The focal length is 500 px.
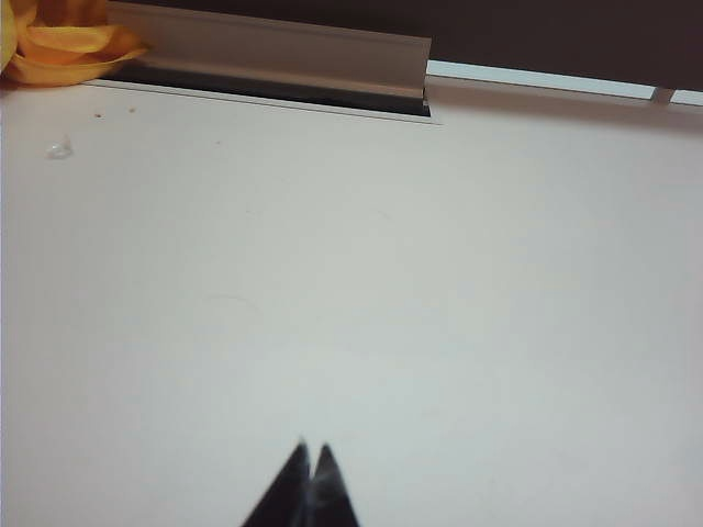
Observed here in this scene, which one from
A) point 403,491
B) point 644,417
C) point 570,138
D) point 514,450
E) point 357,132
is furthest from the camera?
point 570,138

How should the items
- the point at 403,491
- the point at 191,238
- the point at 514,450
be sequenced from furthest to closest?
the point at 191,238 → the point at 514,450 → the point at 403,491

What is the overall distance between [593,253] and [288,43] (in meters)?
0.41

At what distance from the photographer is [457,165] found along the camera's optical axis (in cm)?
45.0

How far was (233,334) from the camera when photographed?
26.5 cm

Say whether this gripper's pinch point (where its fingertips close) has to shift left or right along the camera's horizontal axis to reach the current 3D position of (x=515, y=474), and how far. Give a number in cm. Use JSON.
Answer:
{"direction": "right", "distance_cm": 7.7}

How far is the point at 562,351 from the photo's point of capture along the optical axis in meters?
0.28

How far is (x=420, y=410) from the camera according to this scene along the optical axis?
24.0cm

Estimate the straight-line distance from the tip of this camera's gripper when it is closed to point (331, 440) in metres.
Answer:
0.13

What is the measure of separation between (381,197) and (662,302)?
0.680 ft

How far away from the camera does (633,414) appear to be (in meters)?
0.25

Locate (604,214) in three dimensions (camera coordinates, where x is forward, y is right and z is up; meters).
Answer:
(0.406, 0.198, 0.041)

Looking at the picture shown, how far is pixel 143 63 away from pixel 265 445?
1.675ft

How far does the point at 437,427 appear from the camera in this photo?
0.23m

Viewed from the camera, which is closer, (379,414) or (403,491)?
(403,491)

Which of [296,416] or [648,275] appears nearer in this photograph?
[296,416]

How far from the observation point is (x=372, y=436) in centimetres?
22.6

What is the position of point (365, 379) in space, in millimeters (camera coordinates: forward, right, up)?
(251, 2, -58)

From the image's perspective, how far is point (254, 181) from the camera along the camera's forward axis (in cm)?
39.1

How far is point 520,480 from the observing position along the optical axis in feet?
0.71

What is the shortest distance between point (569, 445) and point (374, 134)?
0.34 meters

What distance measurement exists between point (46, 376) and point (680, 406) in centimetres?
31.3

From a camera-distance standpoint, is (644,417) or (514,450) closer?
(514,450)

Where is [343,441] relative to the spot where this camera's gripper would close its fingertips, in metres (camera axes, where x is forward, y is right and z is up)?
(0.128, 0.001, -0.041)

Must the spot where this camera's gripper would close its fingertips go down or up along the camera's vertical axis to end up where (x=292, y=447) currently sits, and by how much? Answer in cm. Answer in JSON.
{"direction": "down", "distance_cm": 4.2}

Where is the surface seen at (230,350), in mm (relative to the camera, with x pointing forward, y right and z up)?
(256, -67, -44)

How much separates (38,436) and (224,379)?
78 mm
